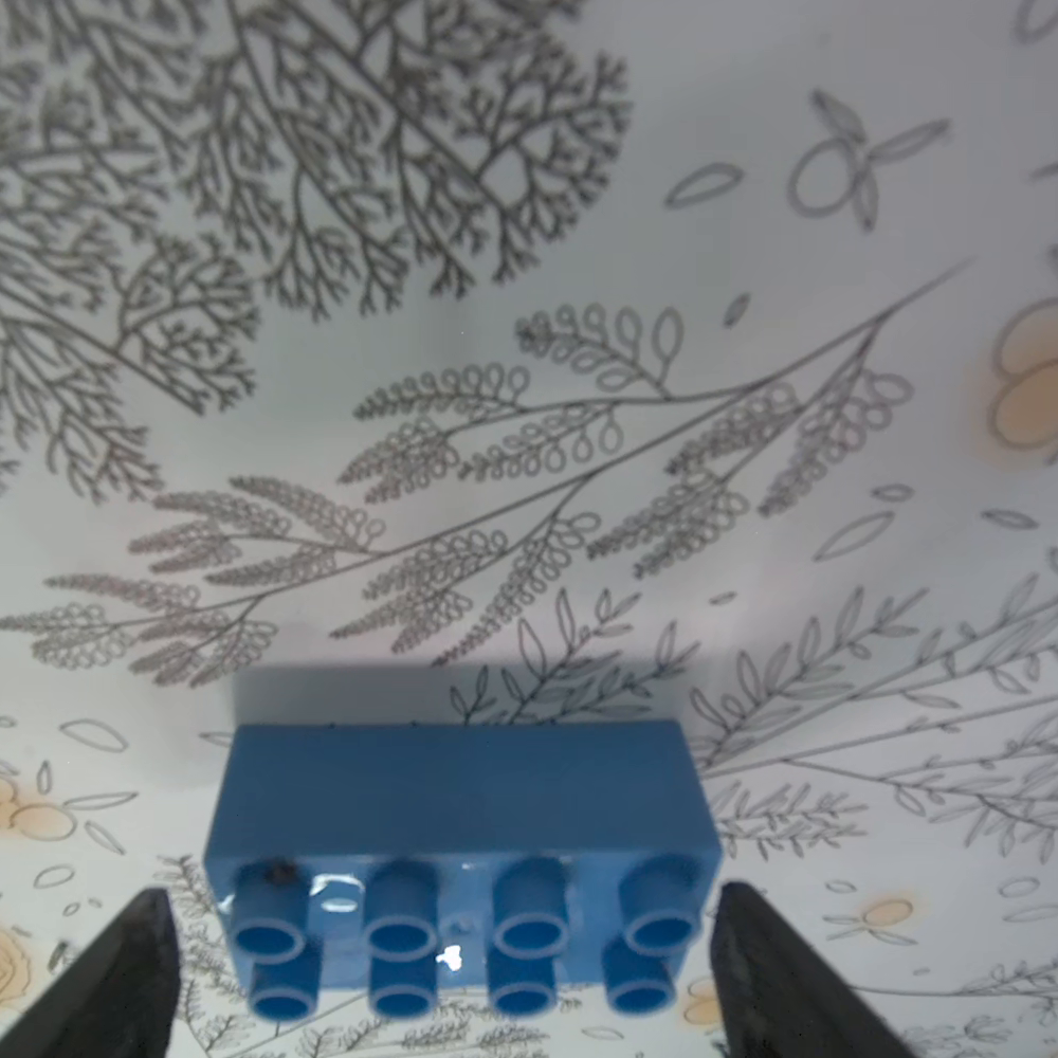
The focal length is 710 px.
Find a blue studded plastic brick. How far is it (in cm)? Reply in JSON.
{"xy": [421, 860], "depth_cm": 8.2}
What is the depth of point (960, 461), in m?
0.08
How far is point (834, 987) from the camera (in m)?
0.07
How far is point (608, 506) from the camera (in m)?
0.08
